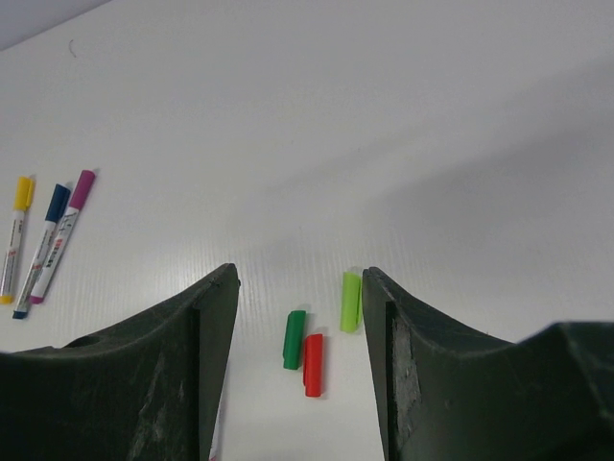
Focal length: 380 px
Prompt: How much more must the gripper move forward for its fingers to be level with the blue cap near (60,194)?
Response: approx. 19.4 centimeters

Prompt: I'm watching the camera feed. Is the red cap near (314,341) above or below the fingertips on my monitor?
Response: below

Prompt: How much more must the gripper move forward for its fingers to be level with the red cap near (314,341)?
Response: approx. 2.5 centimeters

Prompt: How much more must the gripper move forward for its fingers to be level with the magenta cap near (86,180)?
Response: approx. 20.2 centimeters

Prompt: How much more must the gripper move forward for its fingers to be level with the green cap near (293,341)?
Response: approx. 2.7 centimeters

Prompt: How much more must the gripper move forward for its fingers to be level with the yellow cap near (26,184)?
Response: approx. 22.0 centimeters

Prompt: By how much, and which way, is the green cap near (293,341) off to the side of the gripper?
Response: 1.2 centimeters to the left

